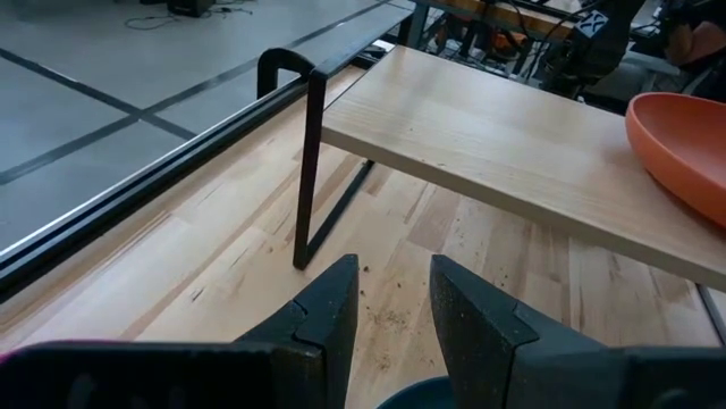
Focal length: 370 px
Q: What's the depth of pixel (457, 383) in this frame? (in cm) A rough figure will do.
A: 8 cm
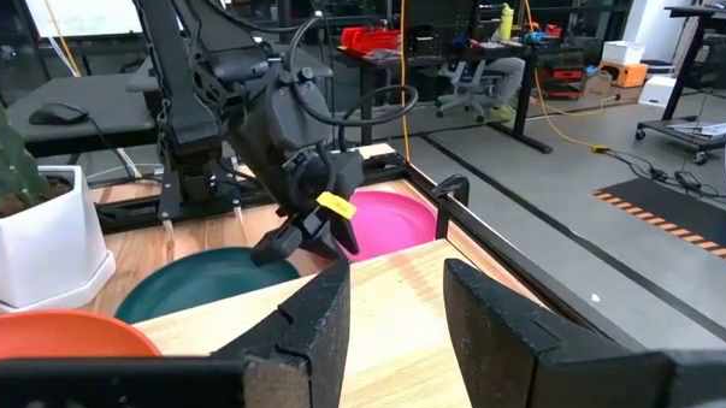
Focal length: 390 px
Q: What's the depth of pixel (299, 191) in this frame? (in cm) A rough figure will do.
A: 41 cm
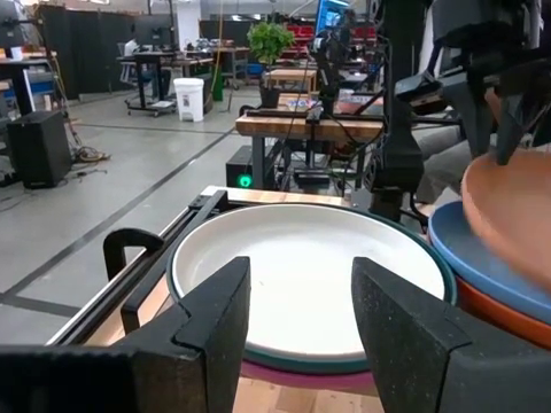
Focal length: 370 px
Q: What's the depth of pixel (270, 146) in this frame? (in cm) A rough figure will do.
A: 195 cm
